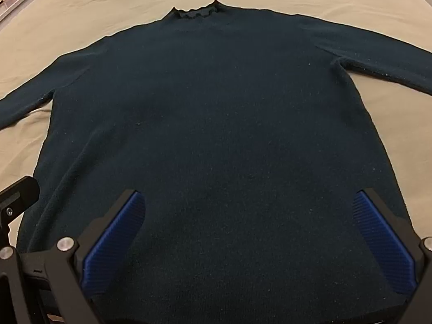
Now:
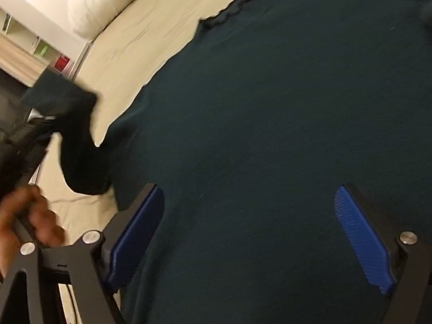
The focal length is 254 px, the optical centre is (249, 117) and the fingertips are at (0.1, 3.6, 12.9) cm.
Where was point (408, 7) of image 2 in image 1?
[325, 56]
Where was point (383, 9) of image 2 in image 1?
[309, 51]
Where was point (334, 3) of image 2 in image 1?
[279, 37]
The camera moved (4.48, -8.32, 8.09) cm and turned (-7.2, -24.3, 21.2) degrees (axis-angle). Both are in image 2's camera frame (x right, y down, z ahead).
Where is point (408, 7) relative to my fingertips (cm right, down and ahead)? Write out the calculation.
Match in image 1: (325, 56)
Lens distortion: too large to triangulate
Depth by eye ≈ 18.5 cm
Right of the camera ≈ 14.7 cm
Down from the camera ≈ -10.1 cm
From the fingertips = (right, down, depth) − fingertips = (14.7, -10.1, 18.5) − (0.1, 3.6, 12.9) = (14.6, -13.7, 5.6) cm
Would the fingertips close on that exact spot? no
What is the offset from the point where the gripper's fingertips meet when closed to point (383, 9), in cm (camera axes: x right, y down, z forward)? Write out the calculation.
Match in image 1: (309, 51)
Lens distortion: too large to triangulate
Depth by eye ≈ 20.2 cm
Right of the camera ≈ 12.7 cm
Down from the camera ≈ -10.3 cm
From the fingertips = (right, down, depth) − fingertips = (12.7, -10.3, 20.2) − (0.1, 3.6, 12.9) = (12.6, -13.9, 7.3) cm
Would the fingertips close on that exact spot? no
